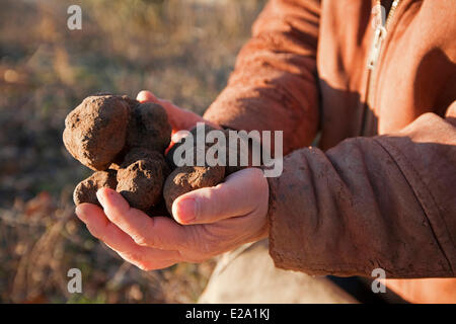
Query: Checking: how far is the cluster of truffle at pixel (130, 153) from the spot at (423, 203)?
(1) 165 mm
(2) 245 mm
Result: 2
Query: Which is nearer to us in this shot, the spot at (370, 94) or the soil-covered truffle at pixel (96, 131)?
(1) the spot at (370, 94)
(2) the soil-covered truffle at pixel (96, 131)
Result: 2
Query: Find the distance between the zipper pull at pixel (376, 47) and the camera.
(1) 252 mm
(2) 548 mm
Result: 2
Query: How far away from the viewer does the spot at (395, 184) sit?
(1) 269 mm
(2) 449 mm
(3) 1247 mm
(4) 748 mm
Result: 2
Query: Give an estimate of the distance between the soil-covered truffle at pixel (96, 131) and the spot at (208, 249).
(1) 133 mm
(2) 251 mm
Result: 1
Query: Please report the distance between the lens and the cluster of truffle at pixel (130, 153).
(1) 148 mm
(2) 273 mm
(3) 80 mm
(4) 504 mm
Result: 4
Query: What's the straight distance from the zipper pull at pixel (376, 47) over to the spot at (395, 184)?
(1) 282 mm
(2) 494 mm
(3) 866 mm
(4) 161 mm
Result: 4
